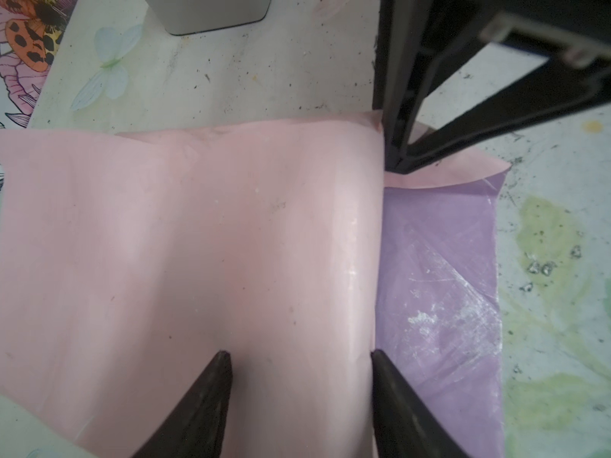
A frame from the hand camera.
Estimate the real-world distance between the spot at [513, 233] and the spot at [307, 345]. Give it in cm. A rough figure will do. roughly 13 cm
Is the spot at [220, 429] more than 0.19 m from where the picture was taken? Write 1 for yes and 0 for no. 0
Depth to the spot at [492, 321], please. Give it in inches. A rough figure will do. roughly 5 in
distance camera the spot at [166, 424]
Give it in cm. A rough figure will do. roughly 6 cm
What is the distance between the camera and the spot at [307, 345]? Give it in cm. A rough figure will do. roughly 8 cm
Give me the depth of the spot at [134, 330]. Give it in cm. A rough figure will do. roughly 11 cm
